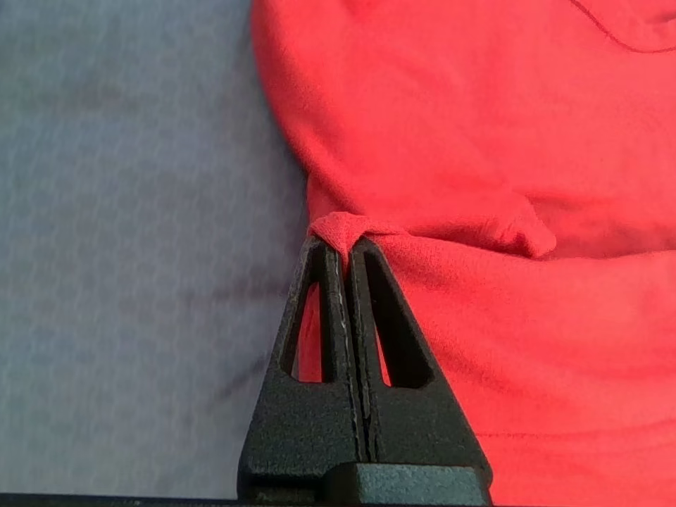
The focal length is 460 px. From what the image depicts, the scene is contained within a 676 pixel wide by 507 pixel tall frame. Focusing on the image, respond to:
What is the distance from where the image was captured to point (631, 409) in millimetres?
171

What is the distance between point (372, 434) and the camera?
0.076 m

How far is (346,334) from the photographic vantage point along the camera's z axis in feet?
0.306

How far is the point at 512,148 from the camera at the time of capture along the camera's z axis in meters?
0.190

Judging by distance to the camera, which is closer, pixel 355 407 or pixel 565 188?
pixel 355 407

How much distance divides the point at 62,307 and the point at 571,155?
0.672 feet

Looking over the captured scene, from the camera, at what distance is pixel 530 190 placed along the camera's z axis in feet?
0.616

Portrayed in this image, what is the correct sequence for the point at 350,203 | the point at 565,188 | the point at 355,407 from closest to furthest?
the point at 355,407, the point at 350,203, the point at 565,188

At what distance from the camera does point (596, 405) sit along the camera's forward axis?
0.543ft

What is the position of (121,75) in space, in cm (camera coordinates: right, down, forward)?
(-7.5, -6.2, 15.3)

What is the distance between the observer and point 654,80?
22.7 cm

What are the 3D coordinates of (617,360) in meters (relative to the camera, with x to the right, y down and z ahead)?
(0.103, 0.040, 0.177)

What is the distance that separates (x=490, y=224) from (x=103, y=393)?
143mm

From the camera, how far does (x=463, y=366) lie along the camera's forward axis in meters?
0.150

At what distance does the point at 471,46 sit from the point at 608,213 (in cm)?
9.1

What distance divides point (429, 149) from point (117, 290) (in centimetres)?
11.7

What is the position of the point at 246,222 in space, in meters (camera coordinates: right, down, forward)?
(-0.033, -0.011, 0.163)

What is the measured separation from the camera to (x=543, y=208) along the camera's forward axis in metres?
0.192

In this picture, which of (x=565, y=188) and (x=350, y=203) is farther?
(x=565, y=188)

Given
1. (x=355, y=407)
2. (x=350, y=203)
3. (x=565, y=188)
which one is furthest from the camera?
(x=565, y=188)

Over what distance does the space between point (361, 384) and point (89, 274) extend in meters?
0.106

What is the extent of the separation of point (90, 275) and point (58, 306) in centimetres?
1.4

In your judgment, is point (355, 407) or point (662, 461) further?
point (662, 461)
